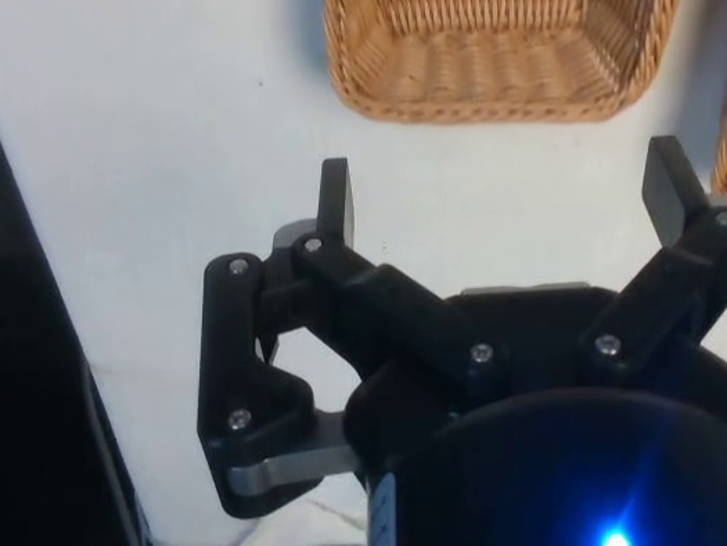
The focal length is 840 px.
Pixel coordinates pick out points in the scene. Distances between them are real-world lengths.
(1) Distance from point (416, 32) to point (140, 275)?
Solution: about 11.7 inches
(2) Is distance camera to point (618, 280) smaller than 12 inches?
Solution: no
(3) am i right that the wicker basket at (504, 87) is further from camera than point (172, 445)
Solution: no
(4) Depth ordering question: point (416, 32) in front of point (140, 275) relative to the camera?
Solution: yes
(5) What distance is point (122, 269) from the camera at?
Solution: about 26.5 inches
(6) what is distance of point (424, 180) to the camera
Solution: about 24.6 inches
